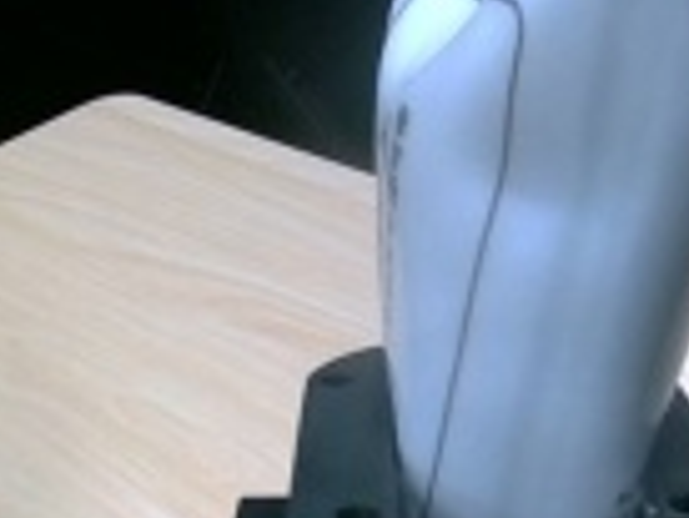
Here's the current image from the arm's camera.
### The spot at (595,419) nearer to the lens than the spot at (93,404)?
yes

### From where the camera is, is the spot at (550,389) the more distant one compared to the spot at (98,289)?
no

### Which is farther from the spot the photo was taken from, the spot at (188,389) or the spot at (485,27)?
the spot at (188,389)

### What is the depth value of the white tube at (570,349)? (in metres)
0.074 meters

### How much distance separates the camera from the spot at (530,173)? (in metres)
0.070 meters

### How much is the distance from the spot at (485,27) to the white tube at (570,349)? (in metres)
0.022 meters

